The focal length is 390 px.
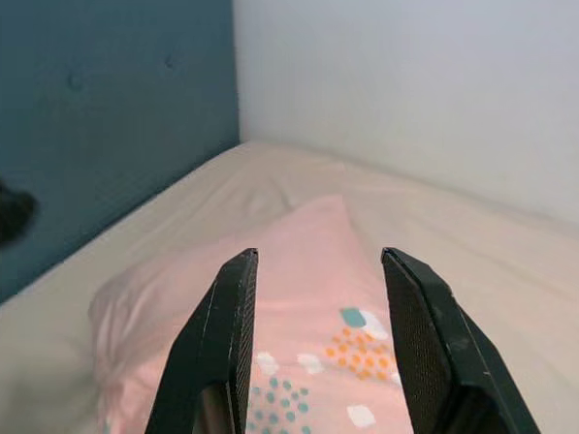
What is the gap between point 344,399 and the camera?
30.0 centimetres

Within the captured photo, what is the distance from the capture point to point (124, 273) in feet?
1.65

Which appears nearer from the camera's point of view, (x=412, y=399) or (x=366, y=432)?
(x=412, y=399)

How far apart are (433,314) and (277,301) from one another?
0.31 m

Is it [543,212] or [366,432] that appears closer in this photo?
[366,432]

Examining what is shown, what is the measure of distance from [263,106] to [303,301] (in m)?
0.72

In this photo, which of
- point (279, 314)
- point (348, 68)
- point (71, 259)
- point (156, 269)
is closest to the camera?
point (279, 314)

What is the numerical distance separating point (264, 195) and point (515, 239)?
49.8 centimetres

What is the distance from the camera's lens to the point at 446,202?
0.82 meters

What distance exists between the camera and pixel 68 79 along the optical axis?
0.61 m

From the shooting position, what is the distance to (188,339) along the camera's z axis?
0.249 feet

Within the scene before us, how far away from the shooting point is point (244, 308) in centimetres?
8.5

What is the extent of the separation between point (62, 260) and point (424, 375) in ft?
2.52

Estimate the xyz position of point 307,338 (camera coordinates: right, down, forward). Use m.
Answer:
(0.016, 0.107, 0.346)

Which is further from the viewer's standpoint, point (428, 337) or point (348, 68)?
point (348, 68)

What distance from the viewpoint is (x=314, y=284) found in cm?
40.8

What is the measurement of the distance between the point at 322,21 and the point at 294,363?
0.73 metres

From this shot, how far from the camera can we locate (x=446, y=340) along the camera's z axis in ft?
0.24

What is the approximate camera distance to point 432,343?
7.7cm

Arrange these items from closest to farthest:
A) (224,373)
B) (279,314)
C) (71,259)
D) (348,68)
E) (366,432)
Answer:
(224,373) < (366,432) < (279,314) < (71,259) < (348,68)

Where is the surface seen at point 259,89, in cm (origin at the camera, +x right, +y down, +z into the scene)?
(-7.6, -32.0, 97.9)

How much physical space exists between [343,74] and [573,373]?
663mm

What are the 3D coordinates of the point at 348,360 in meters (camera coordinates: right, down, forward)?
(0.049, 0.121, 0.331)
